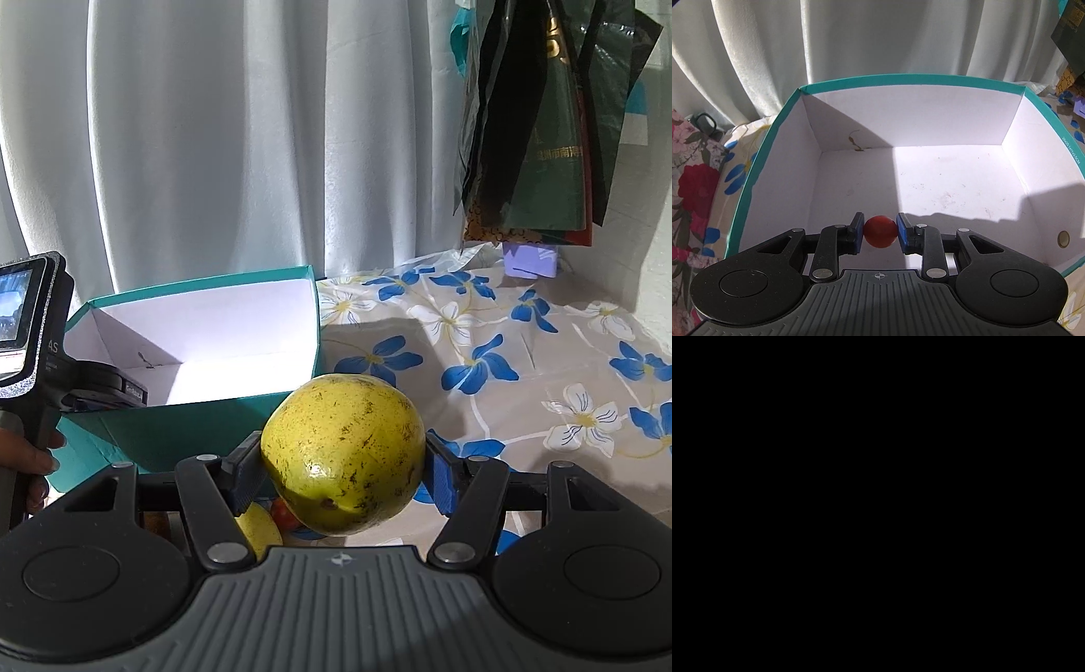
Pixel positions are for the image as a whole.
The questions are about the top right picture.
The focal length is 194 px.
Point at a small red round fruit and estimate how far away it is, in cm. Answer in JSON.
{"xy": [879, 232], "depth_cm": 12.8}
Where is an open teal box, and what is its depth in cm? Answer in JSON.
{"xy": [912, 78], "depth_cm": 18.8}
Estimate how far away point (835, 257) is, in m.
0.072
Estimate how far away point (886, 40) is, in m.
0.294
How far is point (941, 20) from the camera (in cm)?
27.0
